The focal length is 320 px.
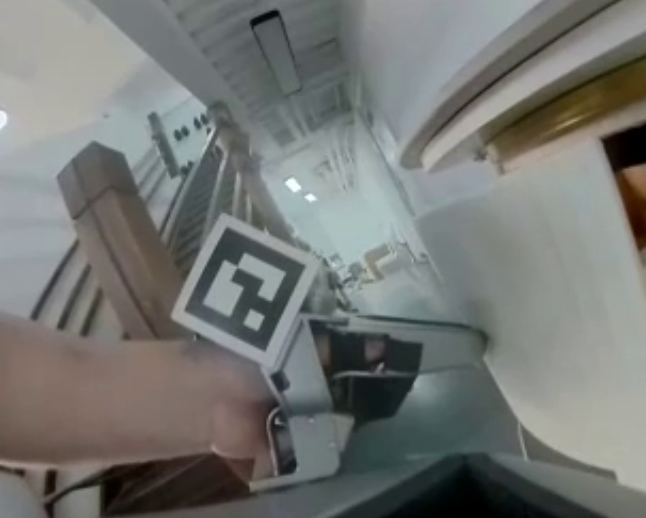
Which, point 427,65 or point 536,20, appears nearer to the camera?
point 536,20

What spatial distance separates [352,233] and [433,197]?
8.355ft

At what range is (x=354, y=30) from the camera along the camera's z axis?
8.161ft

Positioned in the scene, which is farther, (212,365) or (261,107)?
(261,107)

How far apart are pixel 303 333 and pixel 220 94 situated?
3.43 metres

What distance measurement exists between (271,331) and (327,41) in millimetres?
3716

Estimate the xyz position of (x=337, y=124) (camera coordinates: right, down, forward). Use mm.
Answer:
(133, -1984, 4815)

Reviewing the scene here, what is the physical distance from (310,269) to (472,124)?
0.13 m

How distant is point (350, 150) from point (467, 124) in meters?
4.98

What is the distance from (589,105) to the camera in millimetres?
157

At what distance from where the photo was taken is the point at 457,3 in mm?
1003

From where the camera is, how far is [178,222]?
1354 millimetres

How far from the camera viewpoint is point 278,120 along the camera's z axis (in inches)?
167.55

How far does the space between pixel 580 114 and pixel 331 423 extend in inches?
10.64

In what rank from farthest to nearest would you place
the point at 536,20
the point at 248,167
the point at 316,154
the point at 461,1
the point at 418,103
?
the point at 316,154, the point at 248,167, the point at 418,103, the point at 461,1, the point at 536,20

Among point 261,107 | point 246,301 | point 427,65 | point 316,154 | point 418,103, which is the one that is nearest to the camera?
point 246,301

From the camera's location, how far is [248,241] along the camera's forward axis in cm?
19.3

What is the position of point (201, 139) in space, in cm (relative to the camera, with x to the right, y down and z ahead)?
(-273.8, -255.3, 735.8)

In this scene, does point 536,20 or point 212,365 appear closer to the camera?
point 536,20

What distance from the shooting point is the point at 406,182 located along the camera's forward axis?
11.275 feet

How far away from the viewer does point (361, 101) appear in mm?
3563

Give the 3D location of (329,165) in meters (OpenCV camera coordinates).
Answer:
(0.053, -1.415, 5.021)

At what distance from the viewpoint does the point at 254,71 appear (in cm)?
319.1
